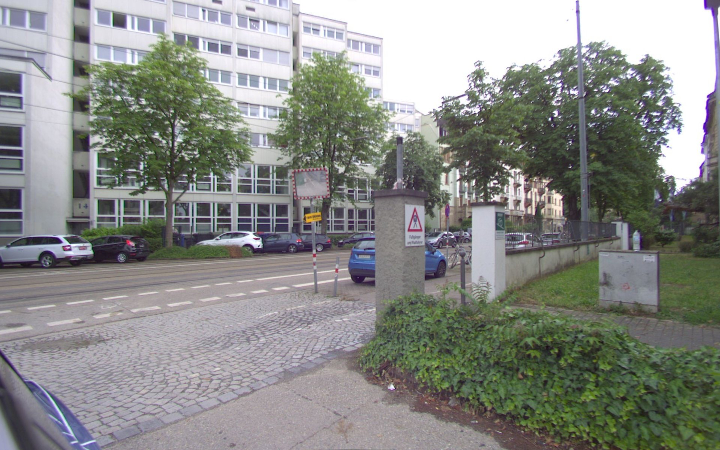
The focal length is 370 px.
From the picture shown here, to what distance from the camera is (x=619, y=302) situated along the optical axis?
20.1ft

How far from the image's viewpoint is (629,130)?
929 inches

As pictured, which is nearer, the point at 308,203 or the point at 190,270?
the point at 190,270

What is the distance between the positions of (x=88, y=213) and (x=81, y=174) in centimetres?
353

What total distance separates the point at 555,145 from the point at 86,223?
116ft

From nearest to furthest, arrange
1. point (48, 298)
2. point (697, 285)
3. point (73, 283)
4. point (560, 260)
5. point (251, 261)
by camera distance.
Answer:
point (697, 285) < point (48, 298) < point (560, 260) < point (73, 283) < point (251, 261)

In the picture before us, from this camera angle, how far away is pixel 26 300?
8.73 metres

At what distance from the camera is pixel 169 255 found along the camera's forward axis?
872 inches

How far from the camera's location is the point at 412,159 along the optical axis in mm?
39724

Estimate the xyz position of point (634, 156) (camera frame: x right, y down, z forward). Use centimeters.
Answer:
(2131, -493, 2848)

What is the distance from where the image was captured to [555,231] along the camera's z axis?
1080 cm

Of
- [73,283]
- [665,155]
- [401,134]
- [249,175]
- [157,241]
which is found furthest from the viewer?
[249,175]

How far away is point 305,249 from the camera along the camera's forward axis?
2914cm

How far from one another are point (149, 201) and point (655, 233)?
3842cm

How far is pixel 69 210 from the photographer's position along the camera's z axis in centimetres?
2976

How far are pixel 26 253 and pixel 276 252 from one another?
44.1 feet

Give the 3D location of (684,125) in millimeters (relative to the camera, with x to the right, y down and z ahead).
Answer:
(24706, -7113, 27988)

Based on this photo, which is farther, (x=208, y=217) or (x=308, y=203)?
(x=308, y=203)

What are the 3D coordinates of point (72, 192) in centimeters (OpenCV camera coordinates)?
(-2272, -242, 3013)

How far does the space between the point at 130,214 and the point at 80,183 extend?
465 centimetres

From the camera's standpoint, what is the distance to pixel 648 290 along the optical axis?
5860 millimetres

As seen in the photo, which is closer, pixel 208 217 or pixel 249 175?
pixel 208 217

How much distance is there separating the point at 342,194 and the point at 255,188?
23.3m
